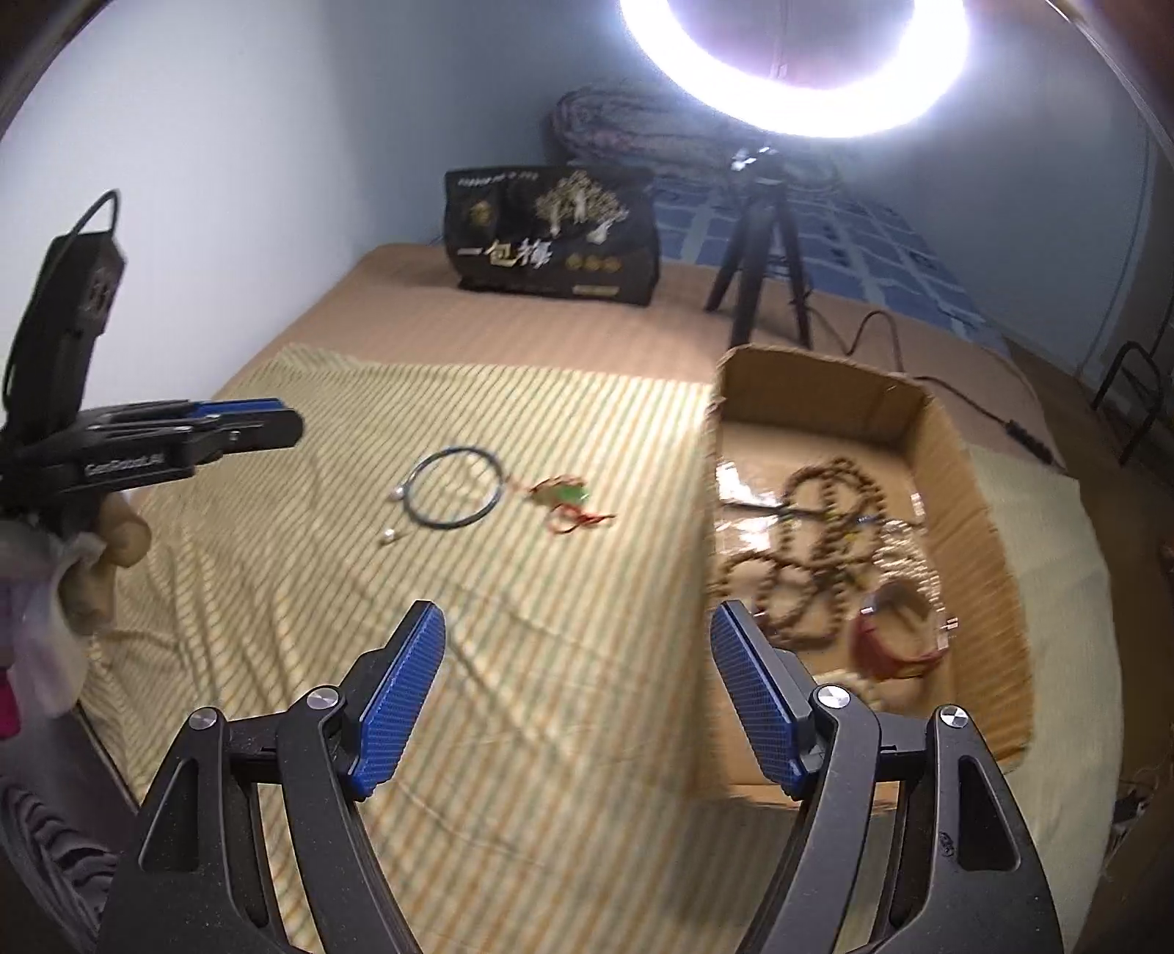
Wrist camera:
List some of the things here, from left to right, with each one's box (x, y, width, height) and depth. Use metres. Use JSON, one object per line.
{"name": "black package", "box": [445, 166, 215, 139], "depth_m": 0.408}
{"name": "rolled blanket", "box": [552, 81, 212, 99], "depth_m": 0.794}
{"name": "green pendant", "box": [557, 484, 32, 23], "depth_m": 0.279}
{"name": "cardboard box", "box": [697, 346, 336, 460], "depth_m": 0.295}
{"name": "black tripod", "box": [705, 150, 107, 199], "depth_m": 0.283}
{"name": "brown bead necklace", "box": [715, 457, 172, 193], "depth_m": 0.245}
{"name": "red bracelet", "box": [853, 577, 104, 104], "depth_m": 0.176}

